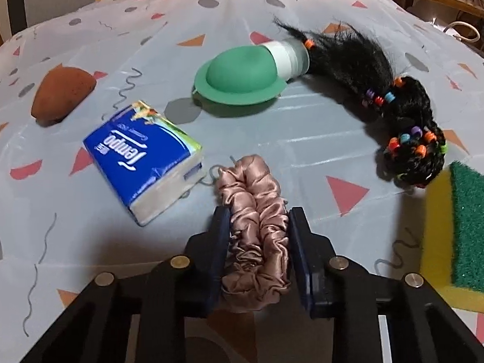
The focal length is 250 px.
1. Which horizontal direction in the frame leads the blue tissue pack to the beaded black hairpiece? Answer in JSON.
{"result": "right"}
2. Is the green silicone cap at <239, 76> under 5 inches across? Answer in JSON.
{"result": true}
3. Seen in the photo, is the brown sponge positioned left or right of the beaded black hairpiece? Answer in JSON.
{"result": "left"}
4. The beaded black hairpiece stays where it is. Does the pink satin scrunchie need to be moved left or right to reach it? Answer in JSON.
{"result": "right"}
